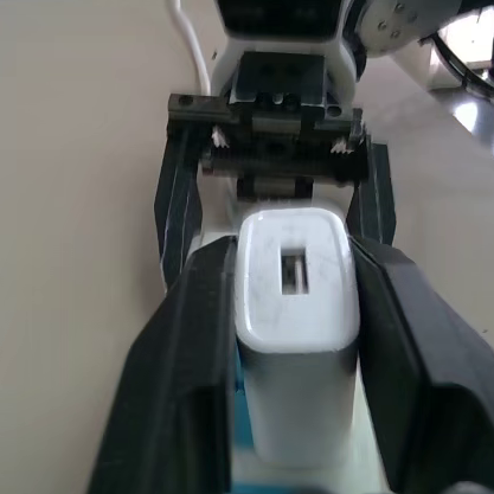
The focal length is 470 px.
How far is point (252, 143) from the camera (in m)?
0.19
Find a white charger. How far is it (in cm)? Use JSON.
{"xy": [294, 339], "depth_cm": 8.0}
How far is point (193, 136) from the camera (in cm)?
18.3
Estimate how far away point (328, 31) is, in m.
0.16
